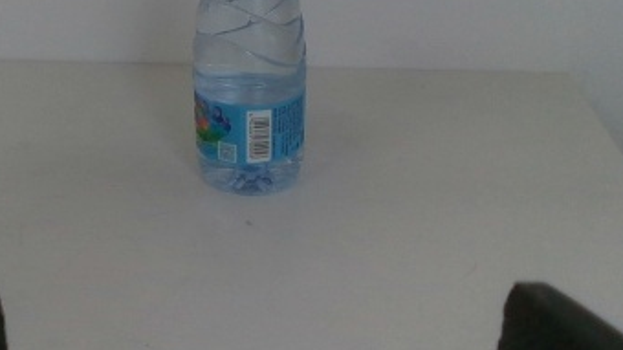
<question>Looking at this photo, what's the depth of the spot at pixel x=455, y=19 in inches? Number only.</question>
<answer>25.4</answer>
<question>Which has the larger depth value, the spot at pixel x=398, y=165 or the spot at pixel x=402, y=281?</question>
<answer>spot at pixel x=398, y=165</answer>
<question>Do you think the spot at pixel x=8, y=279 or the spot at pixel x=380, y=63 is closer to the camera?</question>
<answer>spot at pixel x=8, y=279</answer>
